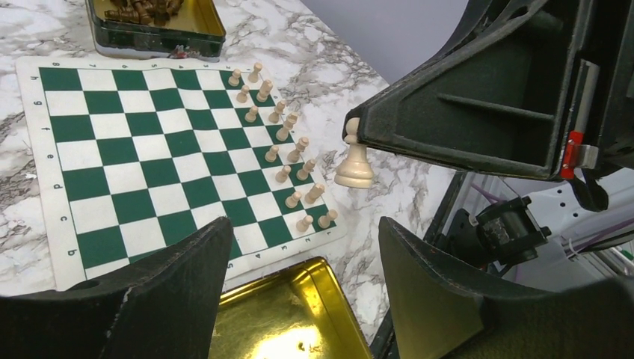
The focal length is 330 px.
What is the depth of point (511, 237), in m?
0.45
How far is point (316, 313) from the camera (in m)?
0.38
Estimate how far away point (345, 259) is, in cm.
44.8
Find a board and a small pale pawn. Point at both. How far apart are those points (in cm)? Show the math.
Board: pixel (150, 149), depth ≈ 39.5 cm
Small pale pawn: pixel (304, 222), depth ≈ 42.3 cm
Offset across the image ≈ 20.9 cm
Depth offset = 42.3 - 39.5 = 2.8 cm
Distance = √(offset across the image² + depth offset²) = √(20.9² + 2.8²) = 21.1 cm
